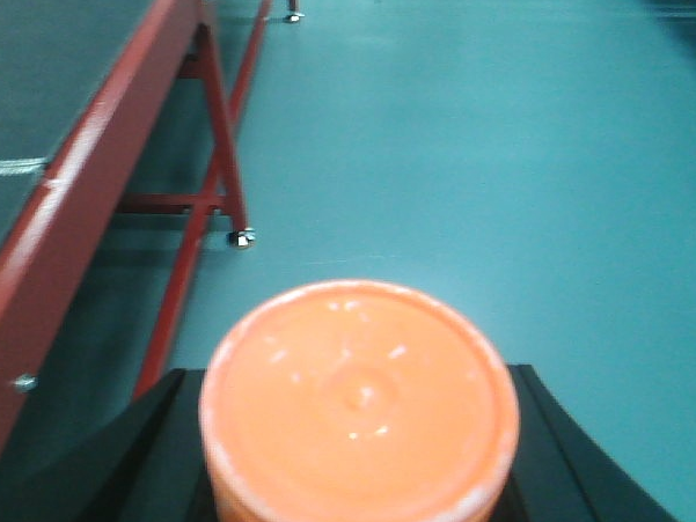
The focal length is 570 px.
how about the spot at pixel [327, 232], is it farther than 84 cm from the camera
Yes
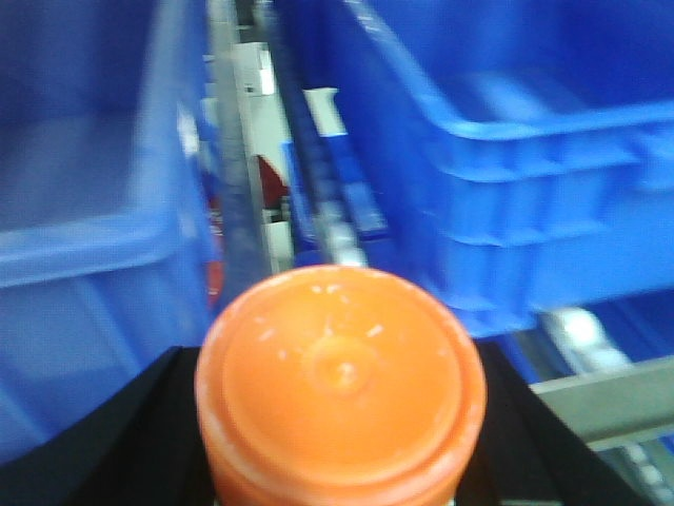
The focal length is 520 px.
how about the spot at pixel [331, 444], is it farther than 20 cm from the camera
No
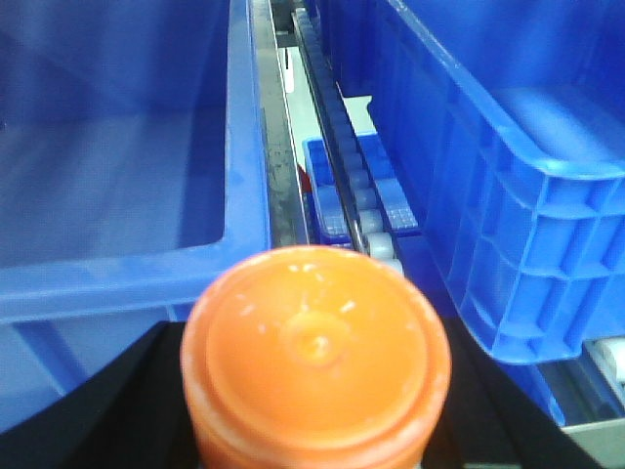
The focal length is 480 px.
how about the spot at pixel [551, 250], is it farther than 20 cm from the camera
Yes
